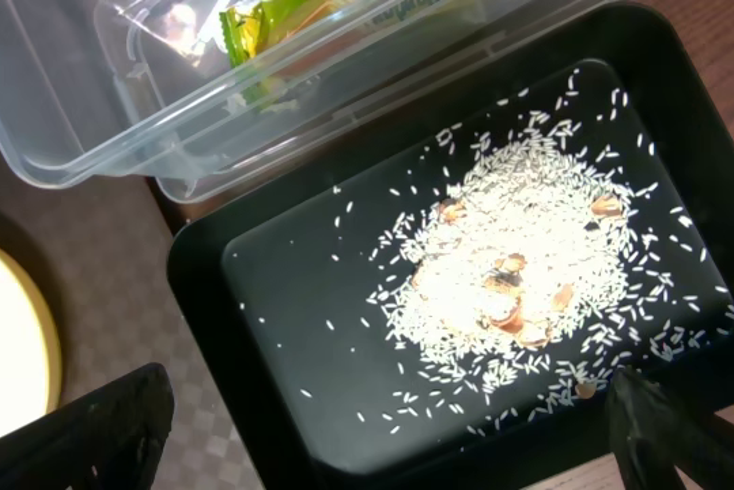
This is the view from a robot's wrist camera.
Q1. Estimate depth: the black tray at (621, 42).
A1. Approx. 21.5 cm

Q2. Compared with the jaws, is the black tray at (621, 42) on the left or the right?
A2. Right

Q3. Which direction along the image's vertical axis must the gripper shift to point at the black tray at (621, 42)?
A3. Up

